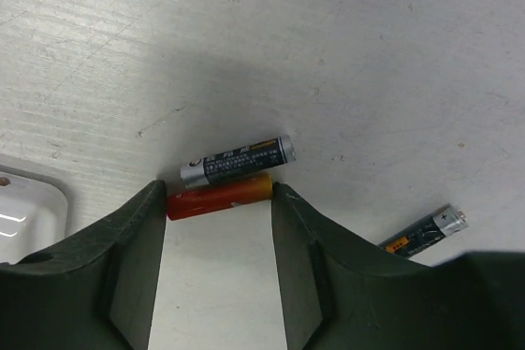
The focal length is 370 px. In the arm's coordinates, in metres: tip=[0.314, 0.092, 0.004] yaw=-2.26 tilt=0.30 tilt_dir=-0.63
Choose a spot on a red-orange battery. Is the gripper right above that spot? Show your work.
Red-orange battery: pixel (191, 203)
Spot straight below the gripper: (218, 190)
Offset right in the image ≈ -0.010 m
Offset up in the image ≈ 0.000 m
Image right, in the arm's axes = (cos(yaw), sin(yaw)) = (cos(-2.26), sin(-2.26)) = (-0.636, -0.772)
Image up, in the arm's axes = (-sin(yaw), cos(yaw)) = (0.772, -0.636)
Move = offset right * image right + offset up * image up = -0.010 * (-0.636, -0.772) + 0.000 * (0.772, -0.636) = (0.006, 0.008) m
New position = tip + move = (0.314, 0.092) + (0.006, 0.008) = (0.320, 0.100) m
Distance to move = sqrt(0.006^2 + 0.008^2) = 0.010 m
Lined up (within 0.02 m)? 0.010 < 0.02, so yes
